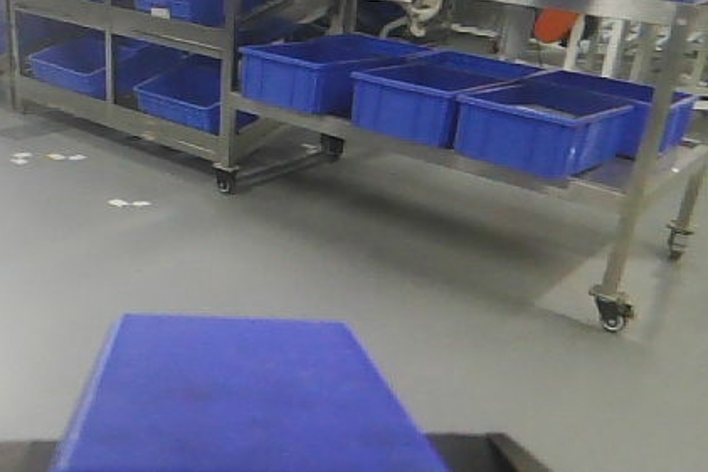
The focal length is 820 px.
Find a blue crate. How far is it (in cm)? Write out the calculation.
Position in the image: (544, 130)
Opposite edges: (460, 111), (618, 146)
Span in the image = √((618 - 460)² + (146 - 111)²) = 162 px
Physical span ≈ 46.6 cm
Depth = focal length × physical span / span in the image = 820 × 46.6 / 162 = 235.9 cm
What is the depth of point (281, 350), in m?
0.111
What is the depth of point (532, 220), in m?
2.910
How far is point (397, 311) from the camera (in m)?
2.279
